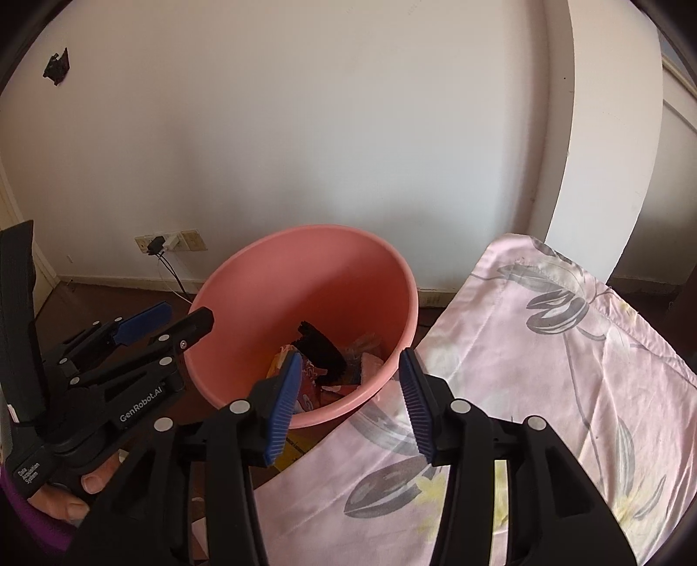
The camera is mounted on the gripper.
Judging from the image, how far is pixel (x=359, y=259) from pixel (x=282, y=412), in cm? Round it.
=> approx 23 cm
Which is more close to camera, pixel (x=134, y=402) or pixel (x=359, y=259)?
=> Pixel (x=134, y=402) is closer.
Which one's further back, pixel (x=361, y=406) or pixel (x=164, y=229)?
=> The farther one is pixel (x=164, y=229).
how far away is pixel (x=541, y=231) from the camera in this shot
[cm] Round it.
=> The depth is 47 cm.
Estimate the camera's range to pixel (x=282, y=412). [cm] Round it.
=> I'd say 8 cm.
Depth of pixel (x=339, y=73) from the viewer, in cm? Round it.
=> Somewhere near 41 cm.
